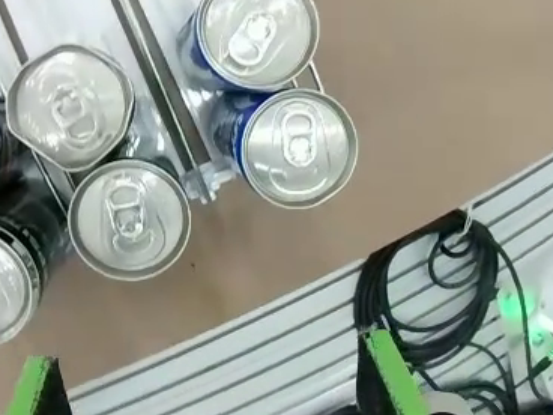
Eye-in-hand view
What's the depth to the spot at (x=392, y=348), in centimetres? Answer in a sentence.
From the lens, the spot at (x=392, y=348) is about 13.6 centimetres away.

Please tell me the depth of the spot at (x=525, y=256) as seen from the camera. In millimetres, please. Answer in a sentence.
In camera coordinates, the spot at (x=525, y=256) has a depth of 613 millimetres.

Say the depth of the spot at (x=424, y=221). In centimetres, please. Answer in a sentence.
Relative to the camera, the spot at (x=424, y=221) sits at a depth of 41.0 centimetres.

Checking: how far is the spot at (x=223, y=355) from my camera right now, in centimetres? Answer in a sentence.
Along the camera's viewing axis, the spot at (x=223, y=355) is 55.2 centimetres out.

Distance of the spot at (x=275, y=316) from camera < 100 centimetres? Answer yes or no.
Yes

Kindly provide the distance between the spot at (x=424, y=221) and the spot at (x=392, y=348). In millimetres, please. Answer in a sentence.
The actual distance between the spot at (x=424, y=221) and the spot at (x=392, y=348) is close to 288 millimetres.

